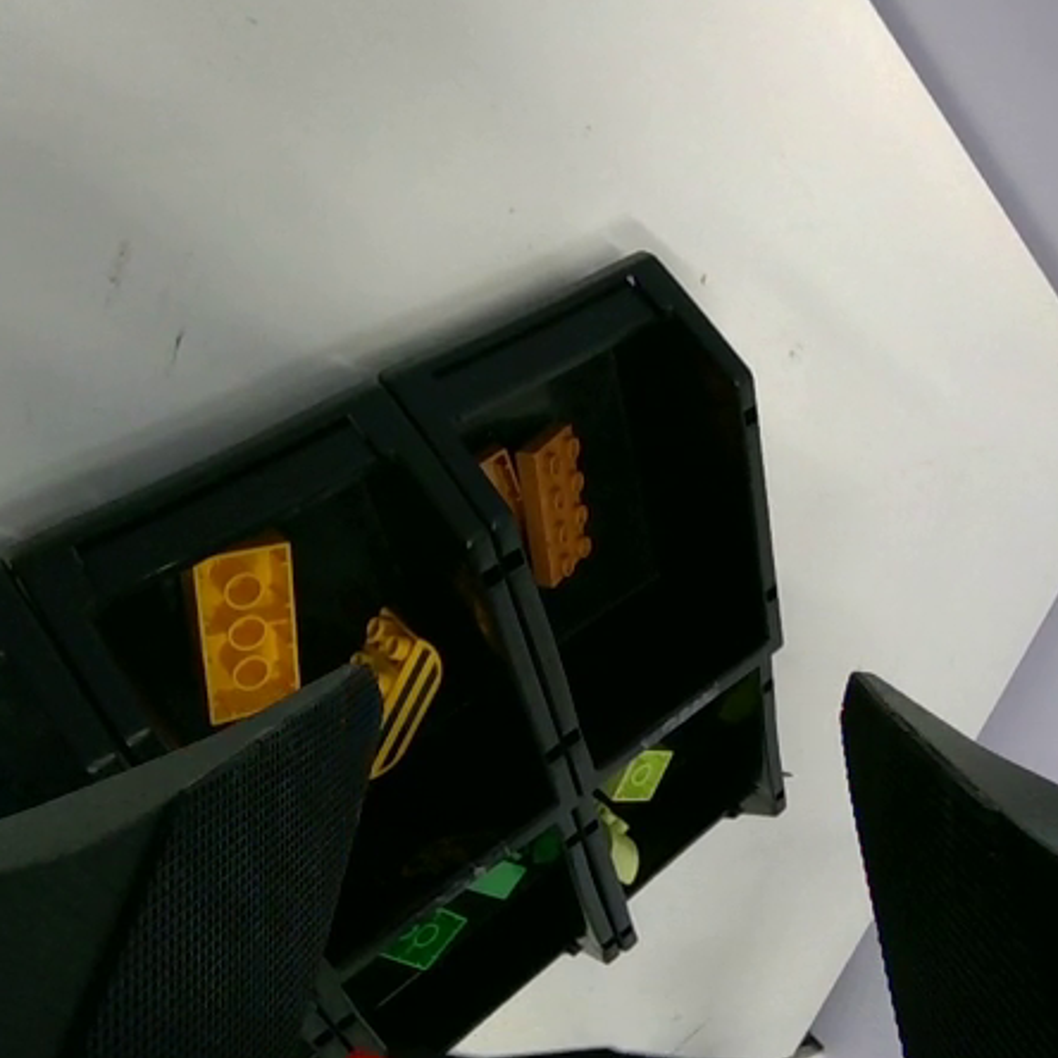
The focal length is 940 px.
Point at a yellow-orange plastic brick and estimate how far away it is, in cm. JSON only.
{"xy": [246, 601], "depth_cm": 31.4}
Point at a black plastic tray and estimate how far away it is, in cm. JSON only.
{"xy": [346, 482], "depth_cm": 29.9}
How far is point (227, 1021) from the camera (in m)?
0.097
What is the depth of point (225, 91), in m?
0.269
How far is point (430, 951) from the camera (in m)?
0.457
